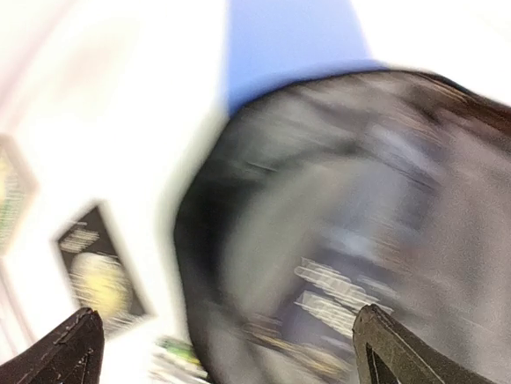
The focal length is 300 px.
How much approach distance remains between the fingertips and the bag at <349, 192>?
11.4cm.
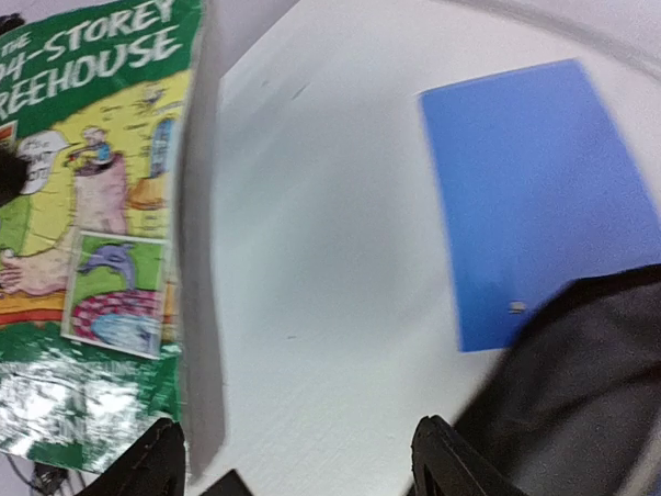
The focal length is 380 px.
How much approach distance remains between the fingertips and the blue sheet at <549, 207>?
14.9cm.
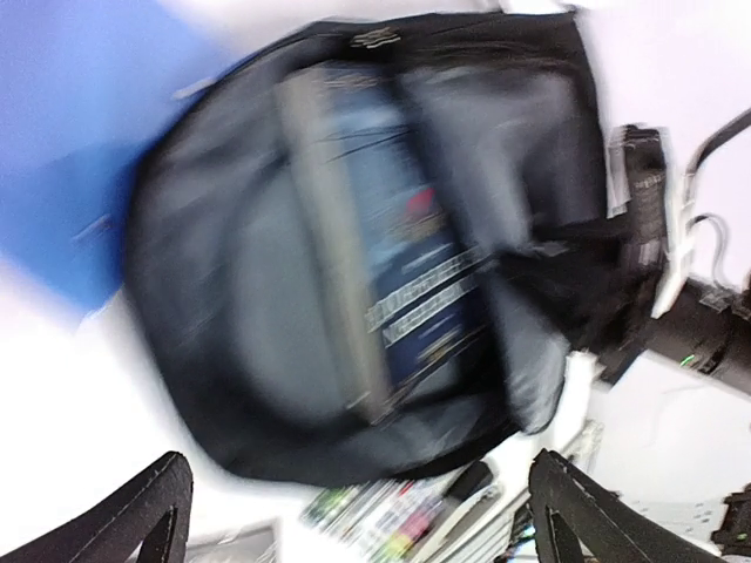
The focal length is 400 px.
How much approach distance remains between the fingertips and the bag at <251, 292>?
11.7cm.
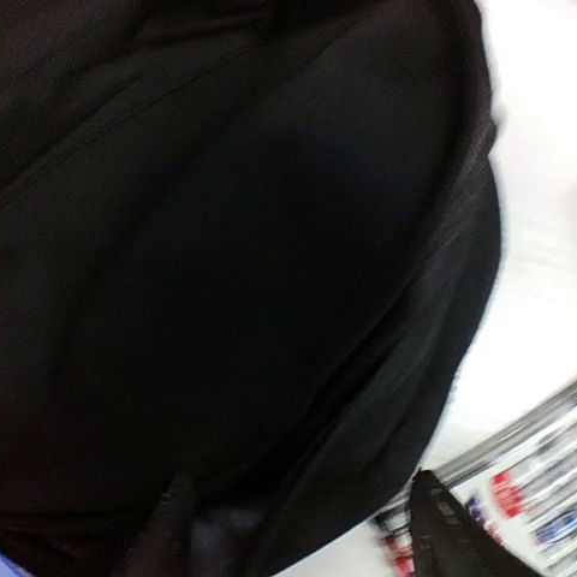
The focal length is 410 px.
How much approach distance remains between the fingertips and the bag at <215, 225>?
8.7cm.
